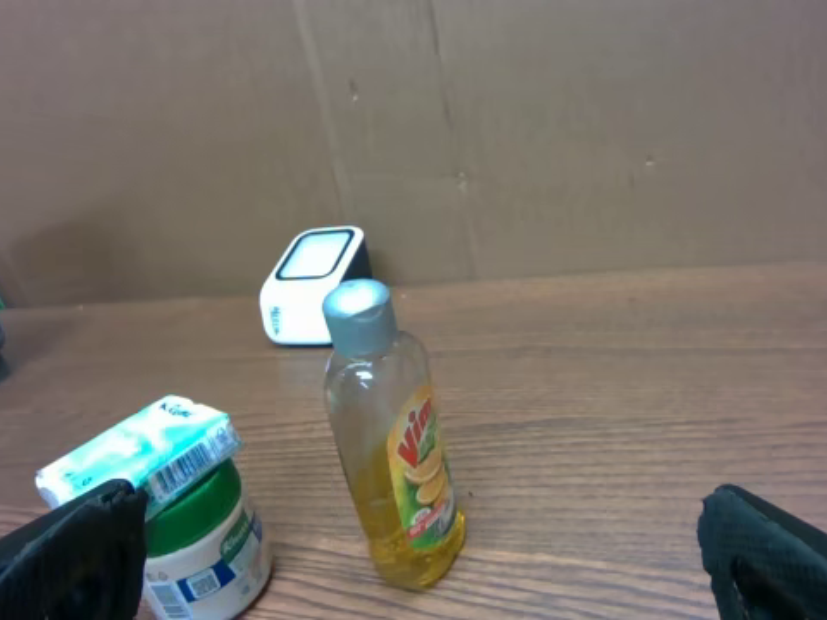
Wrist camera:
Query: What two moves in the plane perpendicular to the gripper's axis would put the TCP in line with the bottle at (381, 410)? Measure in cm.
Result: left: 2.6 centimeters, down: 7.7 centimeters
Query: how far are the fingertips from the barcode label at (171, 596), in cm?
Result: 25.1 centimeters
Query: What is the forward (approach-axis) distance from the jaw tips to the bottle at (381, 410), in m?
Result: 0.140 meters
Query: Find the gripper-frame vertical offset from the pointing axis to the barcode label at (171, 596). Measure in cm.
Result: down: 17.6 centimeters
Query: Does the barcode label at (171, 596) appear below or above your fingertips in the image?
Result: below
